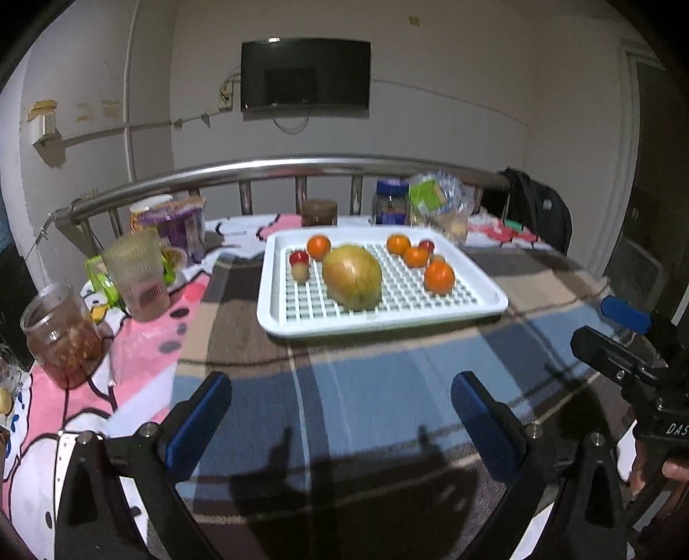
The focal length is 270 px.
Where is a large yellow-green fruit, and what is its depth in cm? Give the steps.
Pixel: (352, 276)
Opposite edges: (322, 277), (382, 277)
Size in pixels = 382 − 322 = 60 px
True size ≈ 6.8 cm
Distance = focal length × true size ÷ size in pixels = 270 × 6.8 ÷ 60 = 30.6 cm
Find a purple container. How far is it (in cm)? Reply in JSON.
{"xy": [181, 228], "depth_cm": 36.2}
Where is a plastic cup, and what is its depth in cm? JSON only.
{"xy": [135, 275], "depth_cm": 26.1}
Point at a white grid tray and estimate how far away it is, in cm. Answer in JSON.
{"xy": [387, 316], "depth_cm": 26.9}
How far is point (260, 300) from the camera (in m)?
0.29
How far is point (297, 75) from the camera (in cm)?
110.1
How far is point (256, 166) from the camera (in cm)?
55.9
